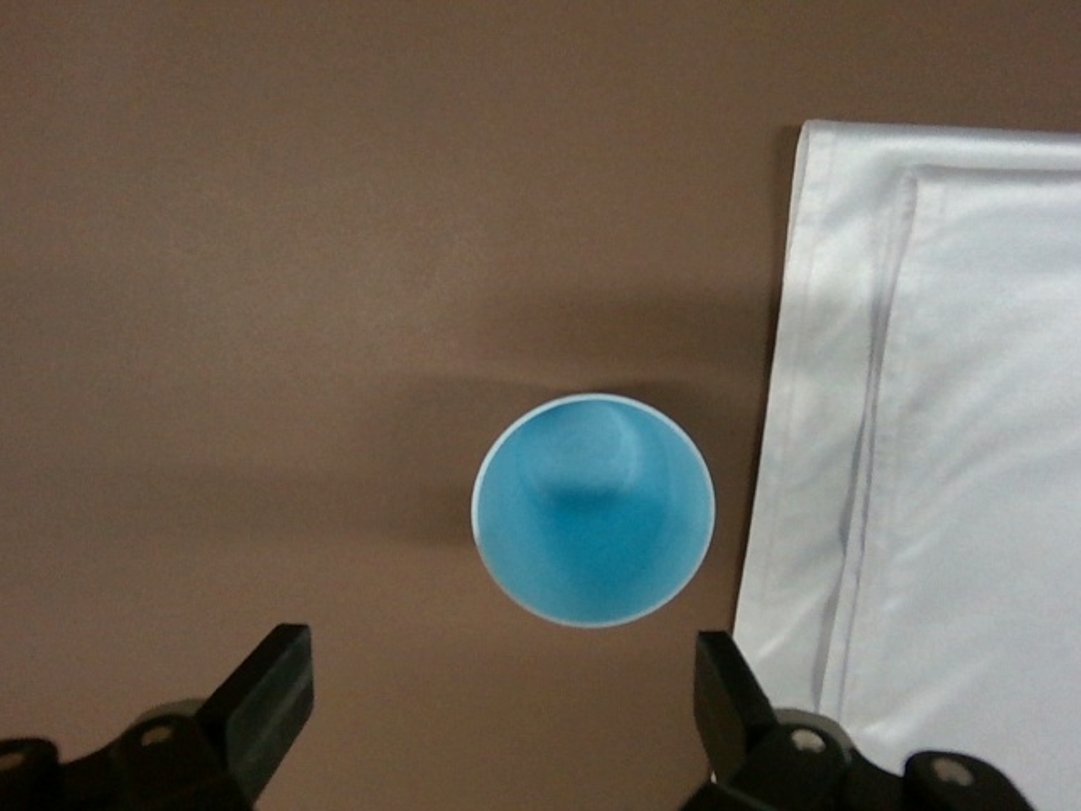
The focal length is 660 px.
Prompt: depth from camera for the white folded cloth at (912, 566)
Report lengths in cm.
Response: approx. 29.1 centimetres

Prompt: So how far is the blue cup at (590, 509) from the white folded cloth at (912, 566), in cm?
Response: approx. 14.7 centimetres

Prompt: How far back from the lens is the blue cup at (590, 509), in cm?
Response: approx. 29.1 centimetres

